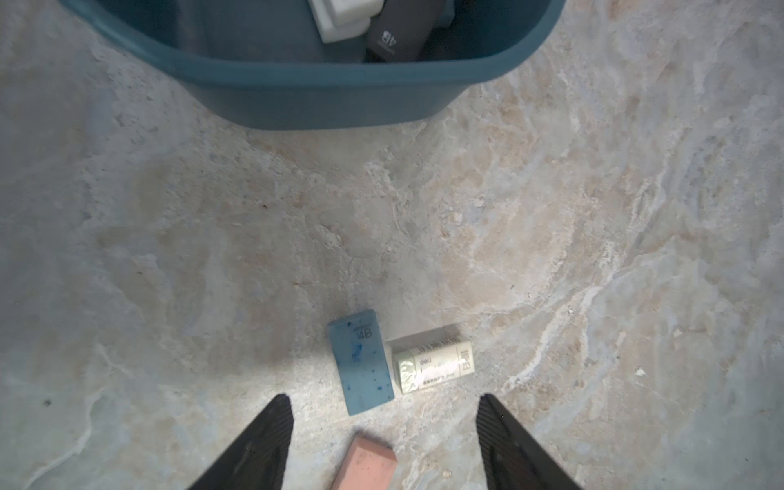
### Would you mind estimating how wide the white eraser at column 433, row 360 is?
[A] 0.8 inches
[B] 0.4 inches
[A] 0.8 inches

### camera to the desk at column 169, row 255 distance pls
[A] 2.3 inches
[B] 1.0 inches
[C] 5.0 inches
[C] 5.0 inches

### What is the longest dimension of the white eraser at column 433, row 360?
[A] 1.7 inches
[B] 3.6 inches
[A] 1.7 inches

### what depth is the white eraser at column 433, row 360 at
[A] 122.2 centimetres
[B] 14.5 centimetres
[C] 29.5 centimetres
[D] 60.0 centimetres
[B] 14.5 centimetres

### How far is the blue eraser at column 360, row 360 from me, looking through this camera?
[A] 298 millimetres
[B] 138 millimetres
[B] 138 millimetres

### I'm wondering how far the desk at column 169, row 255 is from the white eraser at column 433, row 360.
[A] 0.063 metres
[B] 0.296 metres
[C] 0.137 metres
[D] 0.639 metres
[C] 0.137 metres

